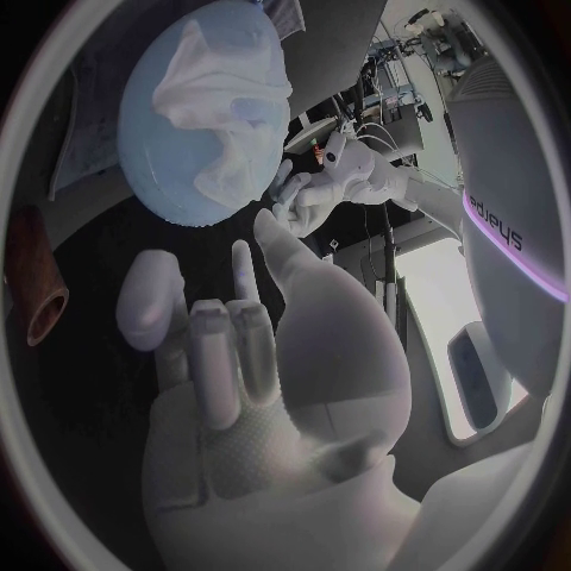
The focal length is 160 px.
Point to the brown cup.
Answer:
(33, 287)

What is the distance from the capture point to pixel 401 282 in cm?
53.8

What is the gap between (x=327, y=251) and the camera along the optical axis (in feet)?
9.186

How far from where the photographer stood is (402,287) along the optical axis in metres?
0.525
